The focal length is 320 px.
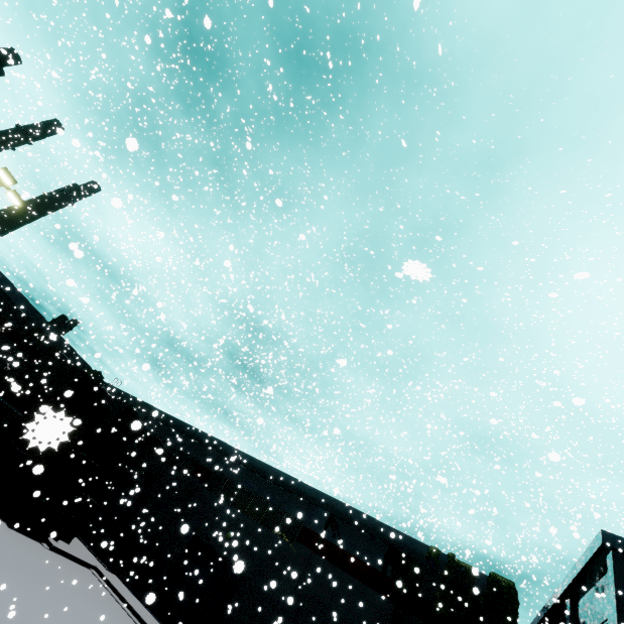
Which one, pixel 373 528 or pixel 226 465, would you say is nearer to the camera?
pixel 373 528

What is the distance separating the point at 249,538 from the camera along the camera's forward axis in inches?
885

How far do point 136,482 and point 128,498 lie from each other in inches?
49.4

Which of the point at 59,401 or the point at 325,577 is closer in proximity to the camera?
the point at 325,577

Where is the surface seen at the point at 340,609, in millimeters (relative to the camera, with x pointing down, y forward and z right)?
(17034, 18416, 1633)

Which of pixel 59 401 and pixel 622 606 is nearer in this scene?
pixel 622 606

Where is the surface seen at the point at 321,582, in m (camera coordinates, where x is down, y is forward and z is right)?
(16.48, 19.61, 0.57)

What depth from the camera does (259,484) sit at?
83.2 feet

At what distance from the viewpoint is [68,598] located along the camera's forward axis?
14663 mm

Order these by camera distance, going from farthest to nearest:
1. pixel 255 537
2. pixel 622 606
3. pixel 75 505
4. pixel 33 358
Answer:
pixel 33 358 → pixel 255 537 → pixel 75 505 → pixel 622 606

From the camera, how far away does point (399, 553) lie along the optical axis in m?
19.7

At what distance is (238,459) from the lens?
27.3 m

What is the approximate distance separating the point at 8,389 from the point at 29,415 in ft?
17.6

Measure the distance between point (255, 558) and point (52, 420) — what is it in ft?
84.6

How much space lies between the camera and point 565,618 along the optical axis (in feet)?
83.6

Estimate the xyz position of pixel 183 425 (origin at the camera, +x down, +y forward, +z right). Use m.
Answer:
(11.19, 31.61, -12.47)

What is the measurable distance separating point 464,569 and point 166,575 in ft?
62.7

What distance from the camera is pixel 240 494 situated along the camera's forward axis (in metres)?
25.2

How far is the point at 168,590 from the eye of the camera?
21.5 meters

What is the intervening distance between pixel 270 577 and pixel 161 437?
16911 mm

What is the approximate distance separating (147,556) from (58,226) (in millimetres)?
23706

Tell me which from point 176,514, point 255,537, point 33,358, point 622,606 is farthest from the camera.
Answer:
point 33,358

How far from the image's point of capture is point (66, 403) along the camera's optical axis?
83.0 ft
